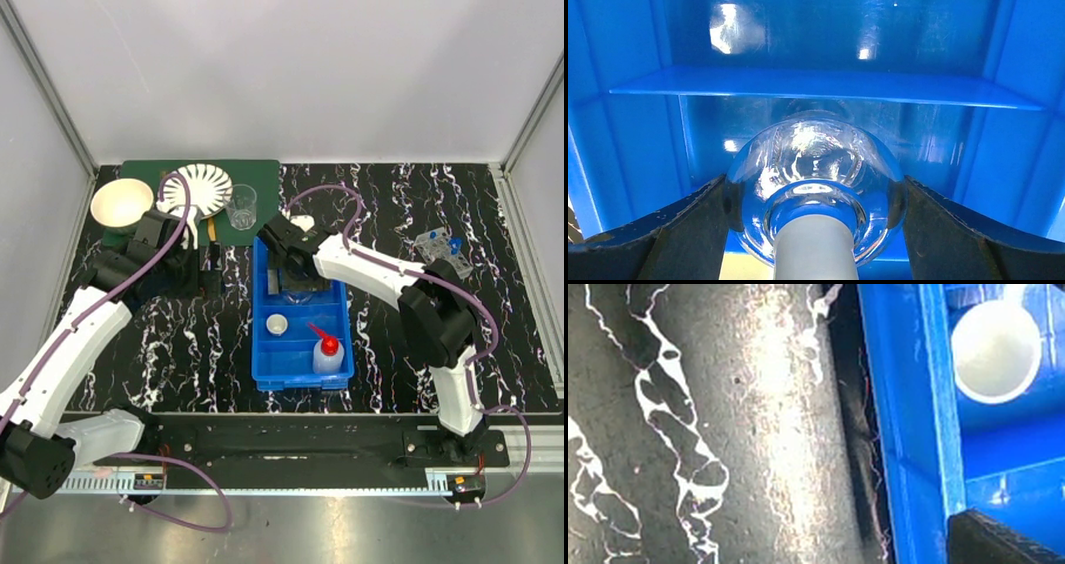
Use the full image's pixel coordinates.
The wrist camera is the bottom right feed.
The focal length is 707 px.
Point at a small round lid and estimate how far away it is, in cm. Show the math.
Position in the image: (993, 349)
Opposite edges: (997, 299), (997, 404)
Apparent size = 404 - 299 = 105 px
Actual size ~ 4.6 cm
Distance from the camera = focal length * actual size / apparent size = 707 * 4.6 / 105 = 31.0 cm
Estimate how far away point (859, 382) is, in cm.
34.9
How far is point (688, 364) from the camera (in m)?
0.333
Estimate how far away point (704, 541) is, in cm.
35.2
